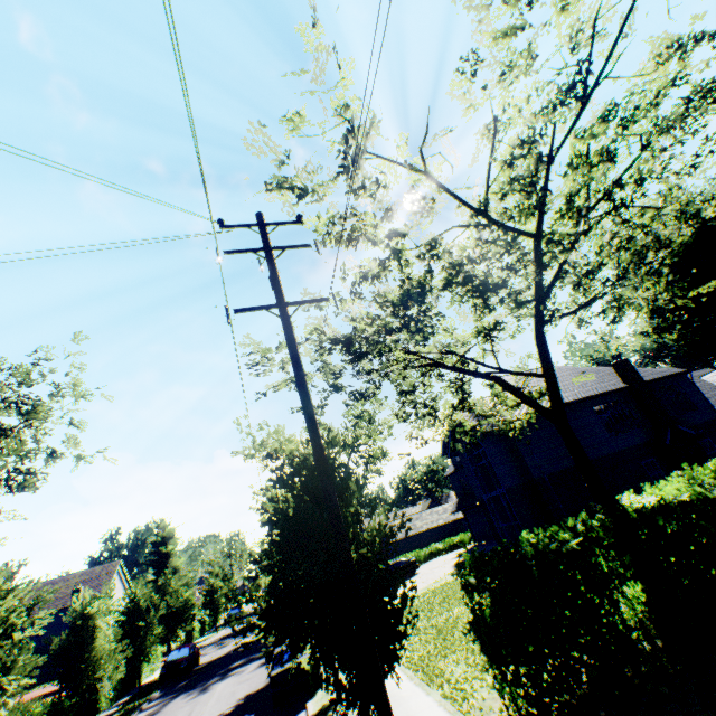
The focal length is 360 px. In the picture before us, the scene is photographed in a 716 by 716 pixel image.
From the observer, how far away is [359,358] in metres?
11.4

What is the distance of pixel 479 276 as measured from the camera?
12289 mm

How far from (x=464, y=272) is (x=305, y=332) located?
631 cm

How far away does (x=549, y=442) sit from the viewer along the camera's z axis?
20.5 metres

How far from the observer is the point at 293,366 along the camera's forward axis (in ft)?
23.4

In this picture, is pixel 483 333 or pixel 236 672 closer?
pixel 483 333

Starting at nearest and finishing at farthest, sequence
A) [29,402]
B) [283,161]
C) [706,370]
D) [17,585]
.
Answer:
[283,161] → [17,585] → [29,402] → [706,370]

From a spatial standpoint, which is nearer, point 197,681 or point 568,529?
point 568,529

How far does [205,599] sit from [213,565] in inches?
1224

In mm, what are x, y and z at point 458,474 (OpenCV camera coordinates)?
(10375, 12113, 37094)

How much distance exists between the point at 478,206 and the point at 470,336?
23.0 ft

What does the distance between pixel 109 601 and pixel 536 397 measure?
888 inches

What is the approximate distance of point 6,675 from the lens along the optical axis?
35.6 ft

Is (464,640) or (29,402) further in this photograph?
(29,402)

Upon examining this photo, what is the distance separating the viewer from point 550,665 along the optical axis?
6.82m

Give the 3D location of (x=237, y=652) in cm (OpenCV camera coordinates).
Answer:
(-908, 2226, 2703)

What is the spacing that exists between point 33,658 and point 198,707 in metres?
8.46

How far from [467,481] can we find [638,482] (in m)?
17.1

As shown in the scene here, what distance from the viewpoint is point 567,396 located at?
22.6 meters

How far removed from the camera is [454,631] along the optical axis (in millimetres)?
14578

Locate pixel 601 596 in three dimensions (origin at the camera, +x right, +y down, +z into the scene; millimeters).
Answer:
(5321, 5223, 7828)

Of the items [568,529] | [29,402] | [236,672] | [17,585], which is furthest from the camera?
[236,672]

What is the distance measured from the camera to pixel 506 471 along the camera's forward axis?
777 inches
